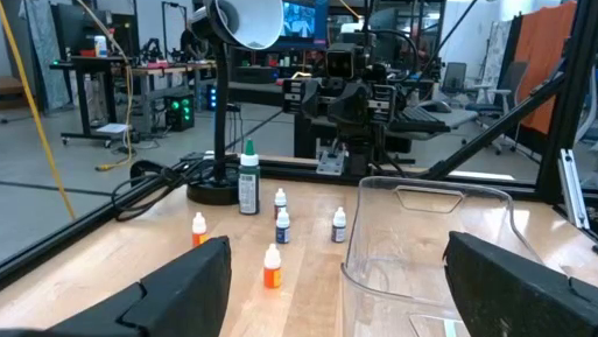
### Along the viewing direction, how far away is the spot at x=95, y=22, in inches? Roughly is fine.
168

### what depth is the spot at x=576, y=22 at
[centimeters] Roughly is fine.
63

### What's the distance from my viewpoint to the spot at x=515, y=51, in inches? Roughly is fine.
166

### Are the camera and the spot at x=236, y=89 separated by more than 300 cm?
no

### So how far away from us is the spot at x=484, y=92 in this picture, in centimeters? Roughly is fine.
427

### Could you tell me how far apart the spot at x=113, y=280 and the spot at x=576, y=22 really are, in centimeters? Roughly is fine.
80

